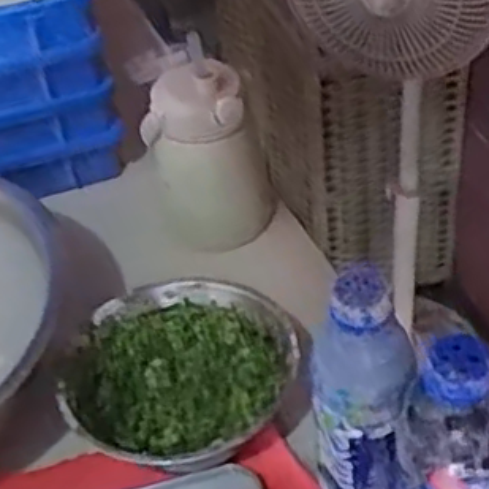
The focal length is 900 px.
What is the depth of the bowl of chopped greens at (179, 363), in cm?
74.2
